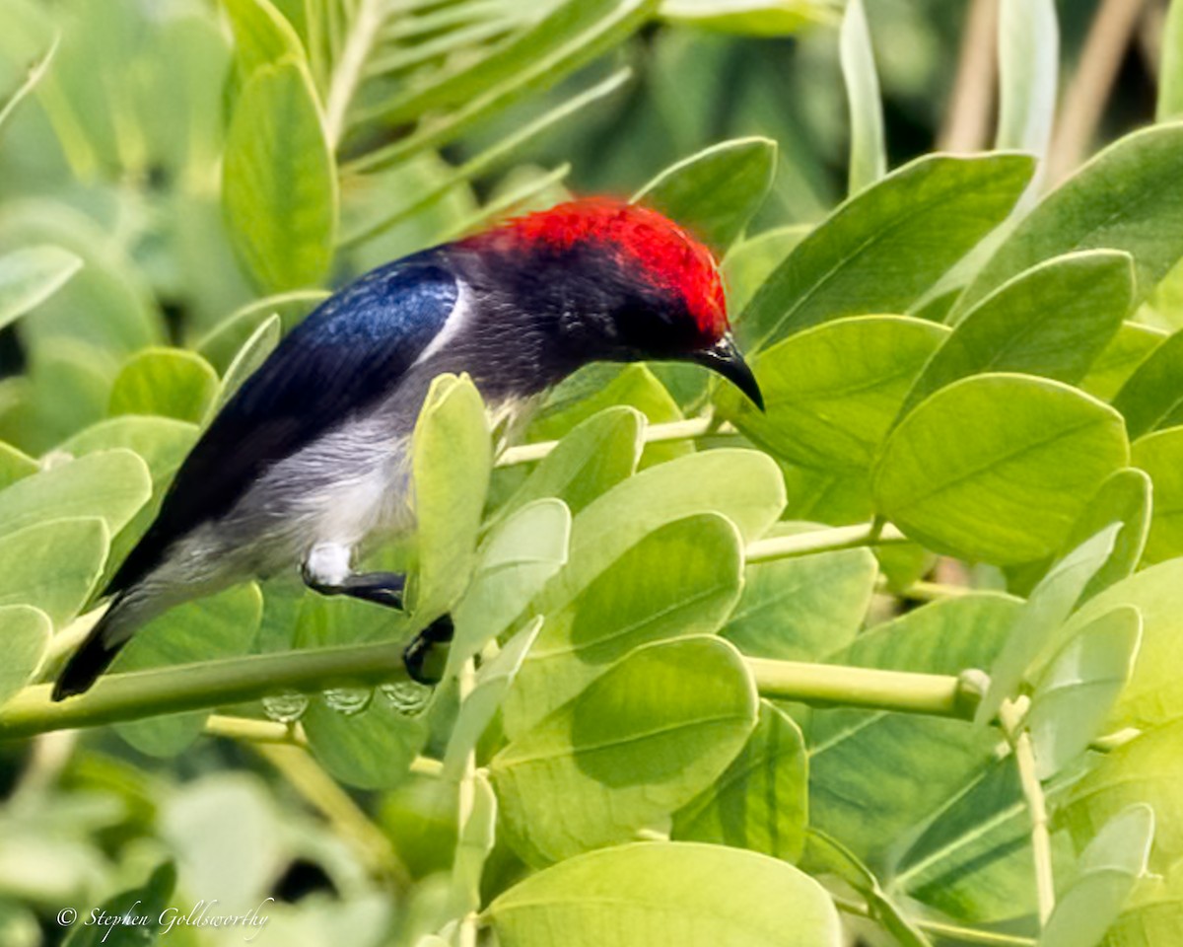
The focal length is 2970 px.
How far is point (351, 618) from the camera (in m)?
0.290
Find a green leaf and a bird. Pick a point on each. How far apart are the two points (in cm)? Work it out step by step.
Green leaf: pixel (885, 245), depth ≈ 27.3 cm
Bird: pixel (378, 386), depth ≈ 32.6 cm
Offset in the image plane ≈ 5.2 cm
Depth offset = 32.6 - 27.3 = 5.3 cm
Total distance = √(offset in the image plane² + depth offset²) = √(5.2² + 5.3²) = 7.4 cm
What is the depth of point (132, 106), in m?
0.370
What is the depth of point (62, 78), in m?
0.364
